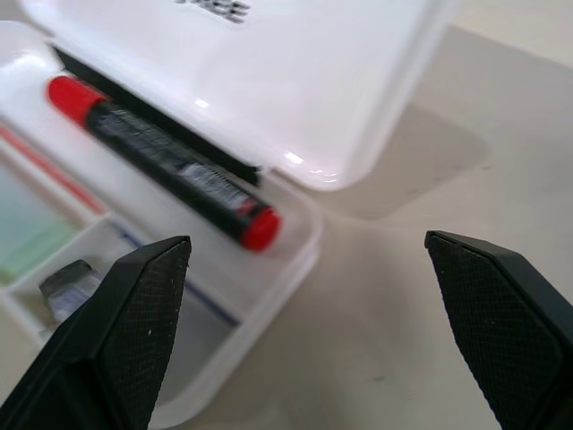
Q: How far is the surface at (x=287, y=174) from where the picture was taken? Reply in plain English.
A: The range from the camera to the surface at (x=287, y=174) is 13.5 centimetres.
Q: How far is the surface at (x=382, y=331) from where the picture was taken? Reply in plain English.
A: The surface at (x=382, y=331) is at a depth of 11.4 centimetres.
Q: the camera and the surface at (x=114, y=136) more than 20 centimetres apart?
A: no
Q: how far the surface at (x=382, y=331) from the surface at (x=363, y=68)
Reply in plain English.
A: The estimated distance from the surface at (x=363, y=68) to the surface at (x=382, y=331) is 8.3 centimetres.
